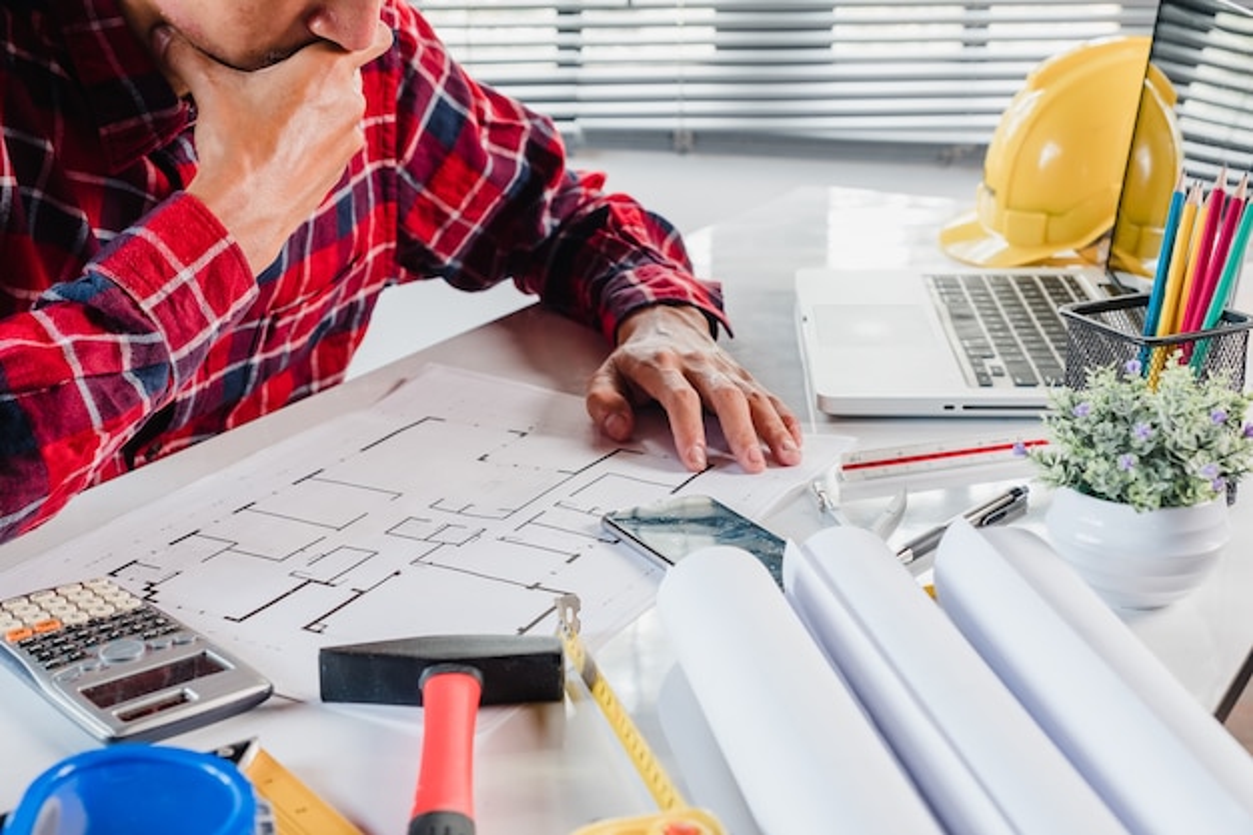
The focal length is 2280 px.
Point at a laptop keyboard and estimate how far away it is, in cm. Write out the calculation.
Location: (1007, 325)
Edge pixels: (933, 299), (1065, 343)
Size in the image = sqrt((1065 - 933)^2 + (343 - 299)^2) = 139 px
Physical size: about 10.8 cm
Distance = focal length * physical size / size in the image = 2280 * 10.8 / 139 = 177.2 cm
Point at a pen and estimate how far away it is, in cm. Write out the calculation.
Location: (973, 517)
Edge pixels: (897, 555), (1025, 495)
Size in the image = sqrt((1025 - 897)^2 + (555 - 495)^2) = 141 px
Physical size: about 8.8 cm
Distance = focal length * physical size / size in the image = 2280 * 8.8 / 141 = 142.3 cm
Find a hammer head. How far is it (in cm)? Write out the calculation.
Location: (421, 653)
Edge pixels: (319, 671), (563, 665)
Size in the image = sqrt((563 - 319)^2 + (671 - 665)^2) = 244 px
Physical size: about 12.8 cm
Distance = focal length * physical size / size in the image = 2280 * 12.8 / 244 = 119.6 cm
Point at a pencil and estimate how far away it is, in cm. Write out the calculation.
Location: (1175, 279)
Edge pixels: (1151, 385), (1195, 185)
Size in the image = sqrt((1195 - 1151)^2 + (385 - 185)^2) = 205 px
Physical size: about 13.2 cm
Distance = focal length * physical size / size in the image = 2280 * 13.2 / 205 = 146.8 cm
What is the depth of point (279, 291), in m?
1.786
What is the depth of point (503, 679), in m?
1.192
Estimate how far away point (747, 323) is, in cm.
186.8
